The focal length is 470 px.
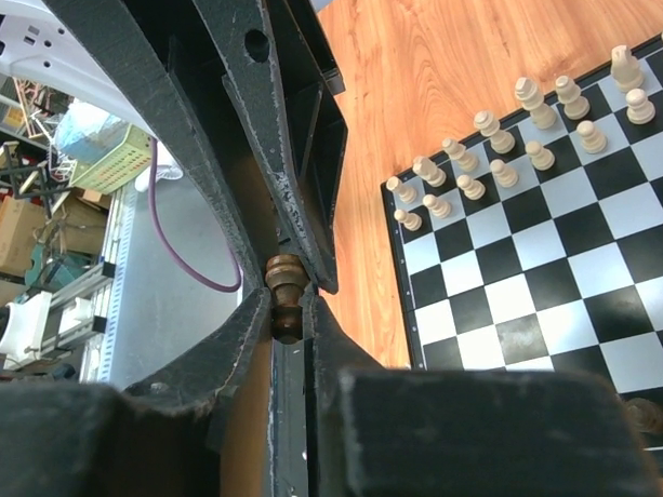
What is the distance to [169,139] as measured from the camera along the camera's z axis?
0.146m

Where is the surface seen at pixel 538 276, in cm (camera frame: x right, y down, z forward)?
(15.1, 2.0, 34.9)

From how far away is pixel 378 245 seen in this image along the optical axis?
1.574ft

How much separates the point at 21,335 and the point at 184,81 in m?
1.065

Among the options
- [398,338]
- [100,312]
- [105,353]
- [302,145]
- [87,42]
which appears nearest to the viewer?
[87,42]

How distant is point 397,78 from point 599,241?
1.002 feet

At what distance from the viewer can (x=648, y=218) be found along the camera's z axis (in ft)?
1.033

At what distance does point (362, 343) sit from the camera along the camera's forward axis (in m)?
0.454

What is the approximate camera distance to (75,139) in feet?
3.105

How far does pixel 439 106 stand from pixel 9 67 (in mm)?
413

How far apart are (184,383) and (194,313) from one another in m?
0.615

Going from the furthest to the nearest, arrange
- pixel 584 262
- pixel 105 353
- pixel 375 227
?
pixel 105 353 > pixel 375 227 > pixel 584 262

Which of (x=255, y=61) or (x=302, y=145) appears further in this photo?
(x=302, y=145)

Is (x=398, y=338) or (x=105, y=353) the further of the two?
(x=105, y=353)

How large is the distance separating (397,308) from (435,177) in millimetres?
125

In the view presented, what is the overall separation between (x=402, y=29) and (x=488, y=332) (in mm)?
387

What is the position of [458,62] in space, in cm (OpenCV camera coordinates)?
(13.2, -19.5, 48.9)

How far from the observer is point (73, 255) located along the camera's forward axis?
310.0cm

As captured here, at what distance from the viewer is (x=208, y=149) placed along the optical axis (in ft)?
0.480

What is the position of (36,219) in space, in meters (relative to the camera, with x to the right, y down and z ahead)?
(-2.193, -0.213, 3.312)

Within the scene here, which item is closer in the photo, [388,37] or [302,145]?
[302,145]

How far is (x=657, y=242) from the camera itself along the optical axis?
308mm

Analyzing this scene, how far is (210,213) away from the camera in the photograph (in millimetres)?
717
